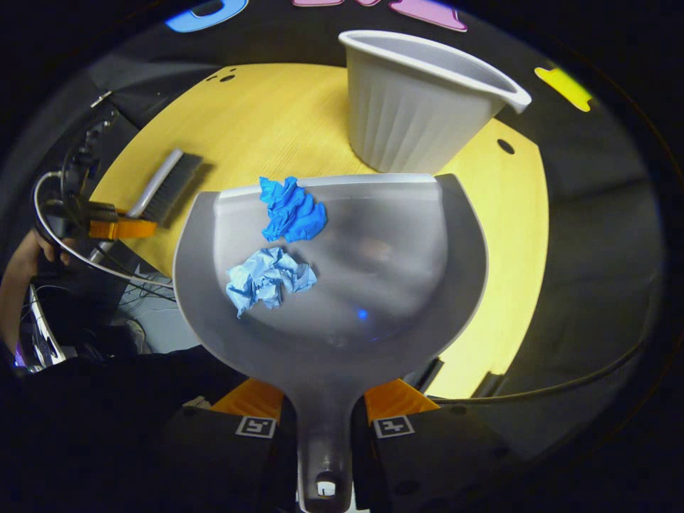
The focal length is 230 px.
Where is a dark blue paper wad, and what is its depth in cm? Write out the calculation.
Position in the image: (293, 210)
Edge pixels: (267, 209), (324, 208)
Span in the image = √((324 − 267)² + (209 − 208)²) = 57 px
Real span ≈ 4.1 cm
Distance from the camera = focal length × real span ÷ span in the image = 230 × 4.1 ÷ 57 = 16.5 cm
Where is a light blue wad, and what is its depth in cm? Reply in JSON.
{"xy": [266, 276], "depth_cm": 14.9}
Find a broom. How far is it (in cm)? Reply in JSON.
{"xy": [167, 183], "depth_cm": 17.5}
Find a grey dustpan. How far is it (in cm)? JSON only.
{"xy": [383, 292], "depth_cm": 14.3}
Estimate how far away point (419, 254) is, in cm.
14.4
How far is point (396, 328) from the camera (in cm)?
13.3
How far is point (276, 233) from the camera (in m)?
0.153
